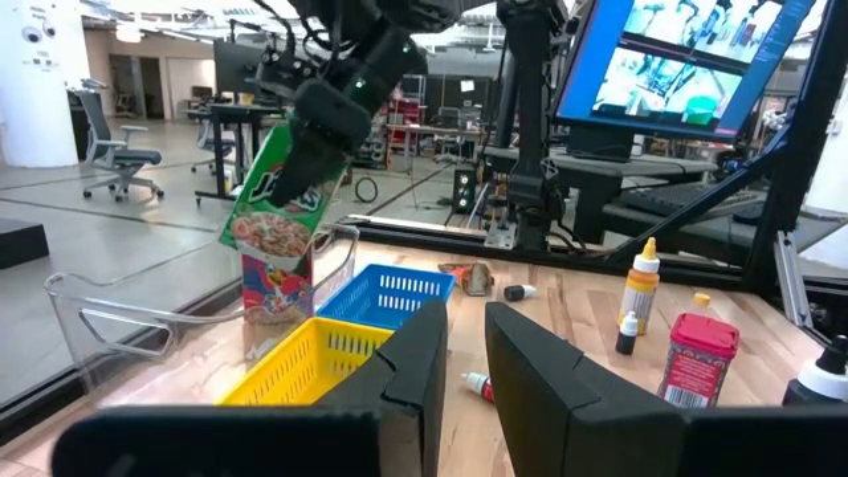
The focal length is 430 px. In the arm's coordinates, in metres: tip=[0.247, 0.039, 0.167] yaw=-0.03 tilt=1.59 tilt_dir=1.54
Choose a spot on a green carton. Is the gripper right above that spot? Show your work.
Green carton: at (281, 203)
Spot straight below the gripper: below the image
Offset right in the image ~ -0.143 m
Offset up in the image ~ 0.287 m
Image right, in the arm's axes = (cos(yaw), sin(yaw)) = (cos(-0.03), sin(-0.03)) = (1.000, -0.030)
Image up, in the arm's axes = (-sin(yaw), cos(yaw)) = (0.030, 1.000)
Move = offset right * image right + offset up * image up = -0.143 * (1.000, -0.030) + 0.287 * (0.030, 1.000) = (-0.134, 0.291) m
Target = tip + move = (0.247, 0.039) + (-0.134, 0.291) = (0.113, 0.330) m
Distance to move = sqrt((-0.134)**2 + 0.291**2) = 0.320 m
Lined up (within 0.02 m)? 0.320 >= 0.02, so no
